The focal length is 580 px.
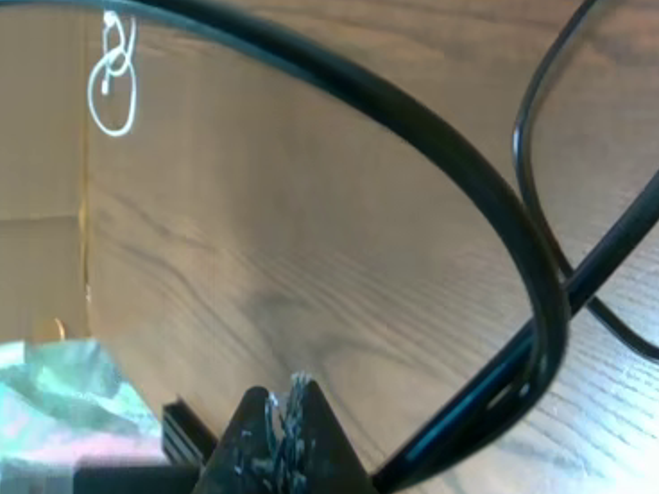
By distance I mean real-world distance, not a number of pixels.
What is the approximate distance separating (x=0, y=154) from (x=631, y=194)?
0.806 m

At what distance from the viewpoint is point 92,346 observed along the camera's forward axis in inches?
37.84

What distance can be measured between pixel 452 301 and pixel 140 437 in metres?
0.916

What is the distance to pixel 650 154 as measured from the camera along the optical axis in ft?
0.818

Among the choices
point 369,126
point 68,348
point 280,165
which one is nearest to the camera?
point 369,126

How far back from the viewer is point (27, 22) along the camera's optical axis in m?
0.760

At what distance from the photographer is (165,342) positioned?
0.677m

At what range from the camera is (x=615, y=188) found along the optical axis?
0.262 metres

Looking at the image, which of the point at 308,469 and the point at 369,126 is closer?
the point at 308,469

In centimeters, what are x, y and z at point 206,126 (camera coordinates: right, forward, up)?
(-11.8, 54.1, 11.5)

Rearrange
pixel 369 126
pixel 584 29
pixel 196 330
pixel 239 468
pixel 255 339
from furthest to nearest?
pixel 196 330
pixel 255 339
pixel 369 126
pixel 584 29
pixel 239 468

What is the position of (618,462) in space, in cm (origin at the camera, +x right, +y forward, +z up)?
(12.7, 27.6, -9.6)

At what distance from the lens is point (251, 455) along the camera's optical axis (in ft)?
0.224

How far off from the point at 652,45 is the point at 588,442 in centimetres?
17.7

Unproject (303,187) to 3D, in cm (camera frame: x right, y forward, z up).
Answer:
(-2.1, 43.4, 4.5)

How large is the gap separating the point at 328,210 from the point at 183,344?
0.308 m

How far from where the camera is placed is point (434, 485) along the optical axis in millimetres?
365

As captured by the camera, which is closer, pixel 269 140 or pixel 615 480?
pixel 615 480

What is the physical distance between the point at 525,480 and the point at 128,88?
60.2 centimetres

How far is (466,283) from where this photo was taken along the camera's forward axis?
1.078 feet

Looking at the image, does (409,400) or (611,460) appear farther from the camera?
(409,400)

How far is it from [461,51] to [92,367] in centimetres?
87.4

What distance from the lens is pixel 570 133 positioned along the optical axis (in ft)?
0.900
